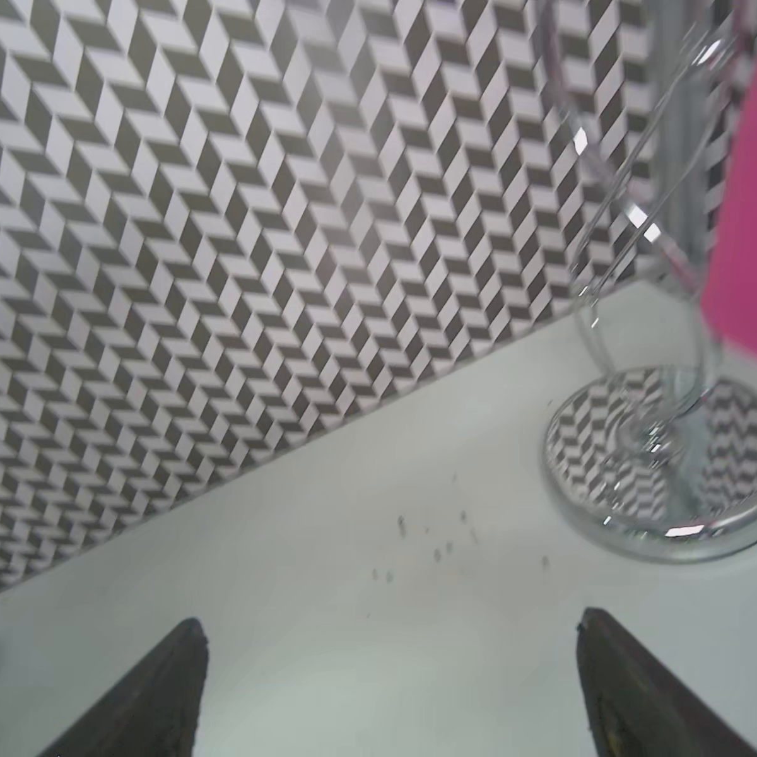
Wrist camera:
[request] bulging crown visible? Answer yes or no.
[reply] no
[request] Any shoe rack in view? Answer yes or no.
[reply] no
[request] My fingers vs the metal rack near [667, 472]: how far apart, left to right (millimetres)?
[reply] right by 204
